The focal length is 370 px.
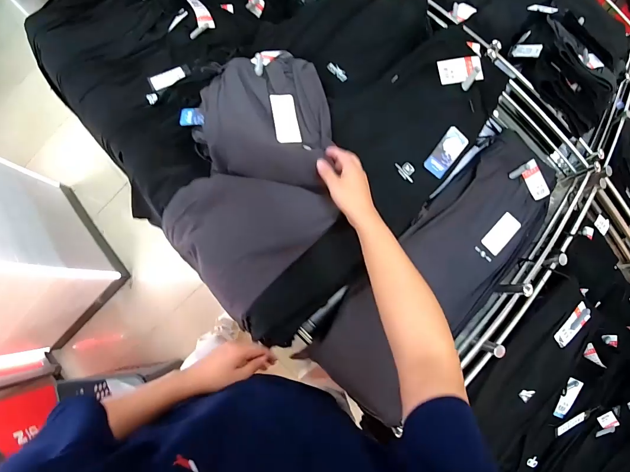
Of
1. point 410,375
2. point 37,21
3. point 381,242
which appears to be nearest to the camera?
point 410,375

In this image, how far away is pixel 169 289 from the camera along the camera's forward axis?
1390 mm

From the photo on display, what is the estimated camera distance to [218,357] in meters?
0.499

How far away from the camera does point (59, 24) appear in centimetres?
69.7

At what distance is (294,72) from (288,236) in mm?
327

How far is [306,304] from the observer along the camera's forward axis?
0.636 meters

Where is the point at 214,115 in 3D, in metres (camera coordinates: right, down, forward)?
(-0.187, -0.226, 0.640)

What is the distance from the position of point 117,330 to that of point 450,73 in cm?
152.7

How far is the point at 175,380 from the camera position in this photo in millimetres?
472

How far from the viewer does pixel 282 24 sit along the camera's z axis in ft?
2.301

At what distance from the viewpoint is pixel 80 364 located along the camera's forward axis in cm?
134.4

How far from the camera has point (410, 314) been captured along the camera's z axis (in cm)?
46.2

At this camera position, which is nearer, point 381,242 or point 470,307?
point 381,242

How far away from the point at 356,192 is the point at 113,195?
143.6 centimetres

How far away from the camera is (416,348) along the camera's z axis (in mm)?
434

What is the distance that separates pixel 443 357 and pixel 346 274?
33.1 cm

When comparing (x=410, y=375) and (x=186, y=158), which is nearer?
(x=410, y=375)

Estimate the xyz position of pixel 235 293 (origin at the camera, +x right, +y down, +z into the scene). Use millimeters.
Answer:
(-140, 105, 637)

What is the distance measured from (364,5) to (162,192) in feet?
1.828

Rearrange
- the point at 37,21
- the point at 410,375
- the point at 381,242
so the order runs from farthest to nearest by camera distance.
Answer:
the point at 37,21, the point at 381,242, the point at 410,375

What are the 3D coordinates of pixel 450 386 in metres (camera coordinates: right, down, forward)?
(0.166, 0.181, 0.391)

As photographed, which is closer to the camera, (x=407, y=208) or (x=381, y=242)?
(x=381, y=242)

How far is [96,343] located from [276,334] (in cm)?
122.1
